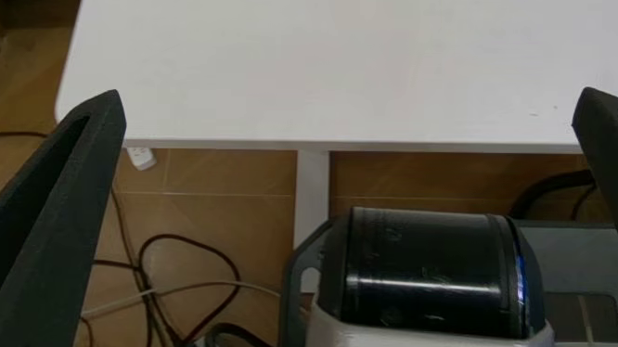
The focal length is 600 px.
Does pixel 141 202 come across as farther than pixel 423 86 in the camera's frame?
Yes

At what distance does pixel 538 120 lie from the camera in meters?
0.41

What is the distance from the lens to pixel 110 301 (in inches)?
45.26

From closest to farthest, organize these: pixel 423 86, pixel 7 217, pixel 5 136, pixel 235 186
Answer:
pixel 7 217
pixel 423 86
pixel 235 186
pixel 5 136

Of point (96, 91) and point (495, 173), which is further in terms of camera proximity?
point (495, 173)

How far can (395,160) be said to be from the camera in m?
1.16

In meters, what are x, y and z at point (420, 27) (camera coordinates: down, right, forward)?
(-0.111, 0.084, 0.445)

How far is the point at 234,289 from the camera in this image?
1.13 meters

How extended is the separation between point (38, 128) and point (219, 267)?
1.698 feet

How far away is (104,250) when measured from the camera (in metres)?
1.18

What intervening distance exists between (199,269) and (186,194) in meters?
0.15

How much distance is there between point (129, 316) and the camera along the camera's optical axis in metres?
1.14

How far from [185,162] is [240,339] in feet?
1.21

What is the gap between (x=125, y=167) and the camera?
1.24 m

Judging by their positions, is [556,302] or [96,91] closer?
[556,302]

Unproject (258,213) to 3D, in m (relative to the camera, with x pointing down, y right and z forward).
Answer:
(0.077, -0.098, 1.176)

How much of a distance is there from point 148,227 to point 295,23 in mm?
824

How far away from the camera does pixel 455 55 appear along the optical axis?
434mm

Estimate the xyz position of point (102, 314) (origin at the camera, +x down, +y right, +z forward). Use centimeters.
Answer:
(26.3, -38.7, 114.2)

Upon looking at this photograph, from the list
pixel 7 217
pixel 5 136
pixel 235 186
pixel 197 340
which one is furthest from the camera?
pixel 5 136

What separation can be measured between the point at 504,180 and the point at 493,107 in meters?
0.74

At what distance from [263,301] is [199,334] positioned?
131 millimetres

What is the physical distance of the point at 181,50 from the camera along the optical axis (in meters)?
0.46
